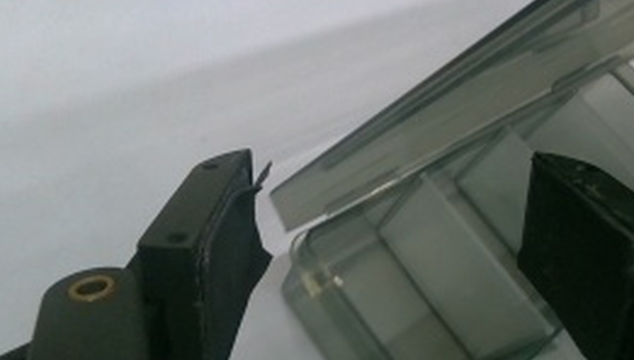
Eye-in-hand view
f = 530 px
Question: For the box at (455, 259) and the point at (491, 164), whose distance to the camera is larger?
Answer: The point at (491, 164).

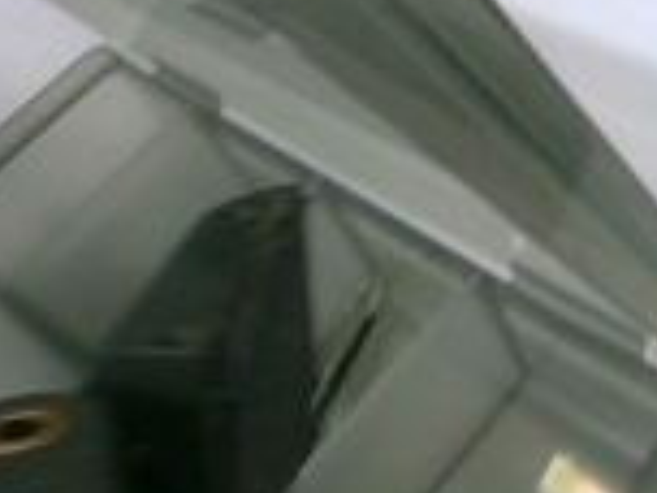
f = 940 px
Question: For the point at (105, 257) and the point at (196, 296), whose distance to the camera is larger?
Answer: The point at (105, 257).

